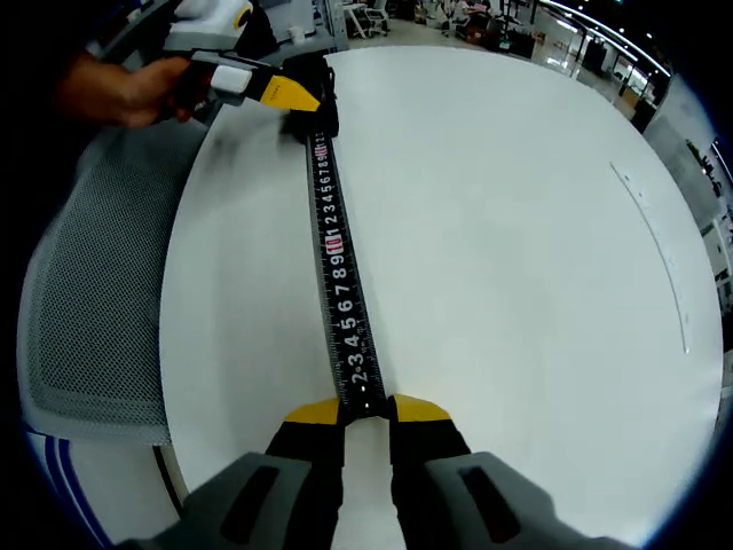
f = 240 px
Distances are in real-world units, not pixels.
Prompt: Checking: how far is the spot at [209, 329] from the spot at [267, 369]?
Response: 6.0 centimeters.

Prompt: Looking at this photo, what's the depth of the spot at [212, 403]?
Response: 13.1 centimeters.

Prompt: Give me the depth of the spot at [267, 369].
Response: 13.9 centimeters.

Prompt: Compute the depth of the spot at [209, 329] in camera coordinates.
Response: 15.1 centimeters.

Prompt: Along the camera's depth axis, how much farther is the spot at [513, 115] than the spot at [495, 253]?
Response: 6.4 centimeters.

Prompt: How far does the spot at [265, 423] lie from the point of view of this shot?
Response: 12.6 centimeters.

